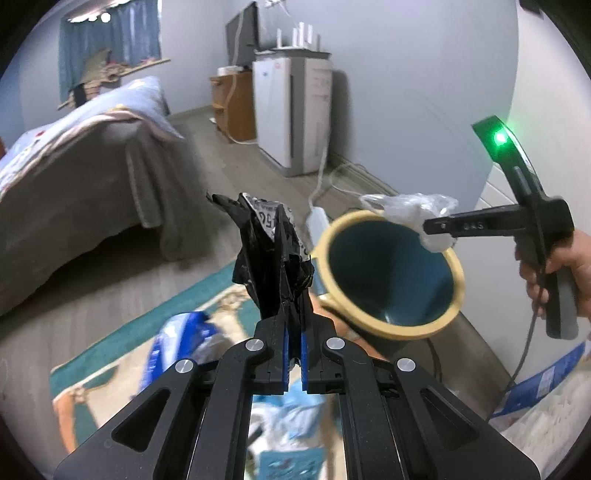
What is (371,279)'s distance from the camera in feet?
1.665

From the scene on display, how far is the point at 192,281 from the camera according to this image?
618 millimetres

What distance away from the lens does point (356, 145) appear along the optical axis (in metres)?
0.931

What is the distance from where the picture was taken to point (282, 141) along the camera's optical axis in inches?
37.03

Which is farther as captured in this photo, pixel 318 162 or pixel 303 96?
pixel 318 162

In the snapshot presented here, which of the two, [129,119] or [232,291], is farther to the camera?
[129,119]

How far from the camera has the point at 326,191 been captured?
0.955 m

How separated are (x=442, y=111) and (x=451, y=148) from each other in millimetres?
124

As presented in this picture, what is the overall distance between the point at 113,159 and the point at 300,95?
2.380 ft

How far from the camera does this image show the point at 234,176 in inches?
41.66

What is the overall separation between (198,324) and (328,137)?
0.999 meters

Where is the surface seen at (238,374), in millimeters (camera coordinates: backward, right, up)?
(-63, -18, -42)

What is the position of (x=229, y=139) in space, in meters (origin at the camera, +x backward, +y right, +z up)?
(-1.466, -0.481, 0.753)

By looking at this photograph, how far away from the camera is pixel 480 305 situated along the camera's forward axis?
1.490 feet

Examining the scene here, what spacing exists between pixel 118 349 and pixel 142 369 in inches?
2.09

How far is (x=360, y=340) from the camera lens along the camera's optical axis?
271 mm

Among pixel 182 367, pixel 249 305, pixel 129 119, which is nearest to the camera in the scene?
pixel 182 367
